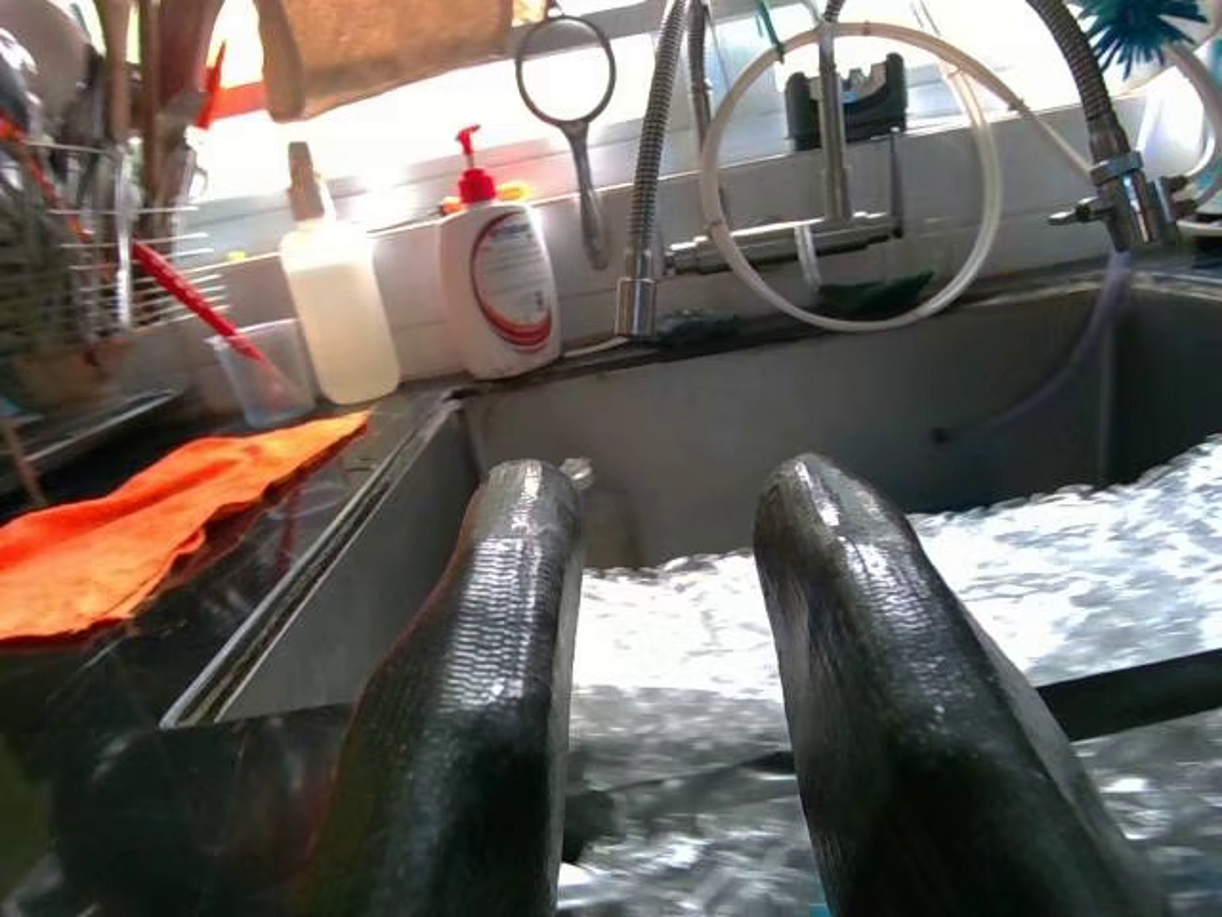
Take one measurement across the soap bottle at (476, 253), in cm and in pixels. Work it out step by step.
Actual size ≈ 8.1 cm
Edge pixels: (439, 260), (543, 242)
Size in the image = sqrt((543 - 439)^2 + (260 - 242)^2) = 106 px
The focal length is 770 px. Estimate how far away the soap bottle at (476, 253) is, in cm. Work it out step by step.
Distance from the camera = focal length * actual size / size in the image = 770 * 8.1 / 106 = 58.8 cm
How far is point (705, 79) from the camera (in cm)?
55.6
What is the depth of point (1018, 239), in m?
0.613
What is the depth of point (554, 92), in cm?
60.3
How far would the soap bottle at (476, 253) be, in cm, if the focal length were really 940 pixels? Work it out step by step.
Distance from the camera = focal length * actual size / size in the image = 940 * 8.1 / 106 = 71.8 cm
